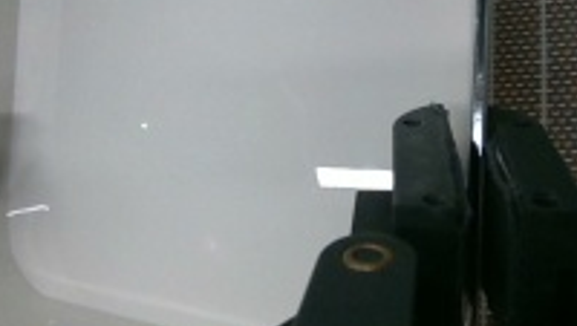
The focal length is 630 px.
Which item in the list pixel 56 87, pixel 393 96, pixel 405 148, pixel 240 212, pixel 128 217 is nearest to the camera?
pixel 405 148

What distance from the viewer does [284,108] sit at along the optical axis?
131mm

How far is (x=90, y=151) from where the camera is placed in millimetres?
172

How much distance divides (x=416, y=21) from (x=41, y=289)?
12.2cm

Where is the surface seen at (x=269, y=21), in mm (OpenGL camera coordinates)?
(-4, 31, -137)

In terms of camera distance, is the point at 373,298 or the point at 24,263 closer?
the point at 373,298

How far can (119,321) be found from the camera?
0.15 metres

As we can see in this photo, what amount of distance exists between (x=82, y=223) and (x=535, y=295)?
12.7 centimetres

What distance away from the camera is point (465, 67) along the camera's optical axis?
102 mm

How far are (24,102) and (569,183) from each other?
15.5 centimetres

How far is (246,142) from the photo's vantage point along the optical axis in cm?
13.8

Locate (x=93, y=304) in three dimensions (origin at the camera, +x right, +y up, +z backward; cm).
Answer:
(-4.5, -3.3, -16.3)

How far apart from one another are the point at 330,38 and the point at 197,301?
0.06m

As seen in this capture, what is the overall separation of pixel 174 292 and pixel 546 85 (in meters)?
0.10

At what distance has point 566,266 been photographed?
69 mm

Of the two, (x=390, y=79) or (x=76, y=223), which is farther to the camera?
(x=76, y=223)

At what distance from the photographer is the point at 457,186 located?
3.01 inches

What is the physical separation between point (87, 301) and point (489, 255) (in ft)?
0.37

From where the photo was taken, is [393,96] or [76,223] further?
[76,223]

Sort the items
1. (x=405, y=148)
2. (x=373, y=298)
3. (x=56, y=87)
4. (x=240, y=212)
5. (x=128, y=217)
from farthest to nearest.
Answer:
(x=56, y=87) > (x=128, y=217) > (x=240, y=212) > (x=405, y=148) > (x=373, y=298)

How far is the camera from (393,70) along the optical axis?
4.44 inches

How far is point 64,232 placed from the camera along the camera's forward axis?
0.17 metres

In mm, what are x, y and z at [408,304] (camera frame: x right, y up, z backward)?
(12, -14, -62)
